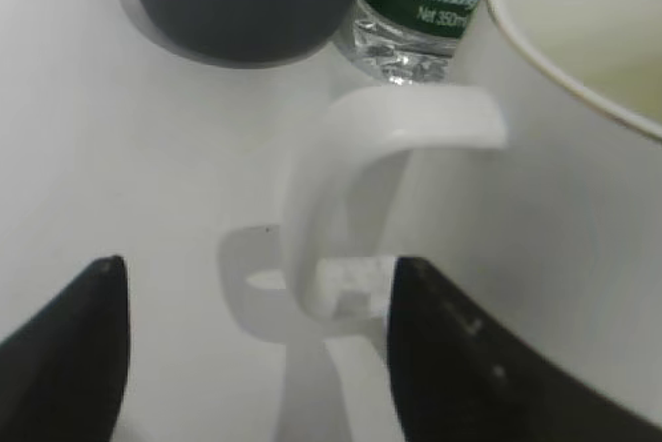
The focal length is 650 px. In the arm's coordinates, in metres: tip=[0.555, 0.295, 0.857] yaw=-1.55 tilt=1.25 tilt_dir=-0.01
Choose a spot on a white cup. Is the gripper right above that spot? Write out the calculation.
White cup: pixel (576, 164)
Where the gripper would land: (239, 402)
Gap right in the image ≈ 0.044 m
Gap up in the image ≈ 0.000 m
Image right, in the arm's axes = (cos(yaw), sin(yaw)) = (cos(-1.55), sin(-1.55)) = (0.021, -1.000)
Image up, in the arm's axes = (-sin(yaw), cos(yaw)) = (1.000, 0.021)
Move = gap right × image right + gap up × image up = 0.044 × (0.021, -1.000) + 0.000 × (1.000, 0.021) = (0.001, -0.044) m
Goal = tip + move = (0.555, 0.295) + (0.001, -0.044) = (0.556, 0.251) m
Distance to move = √(0.001² + (-0.044)²) = 0.044 m
Lined up (within 0.02 m)? 0.044 ≥ 0.02, so no
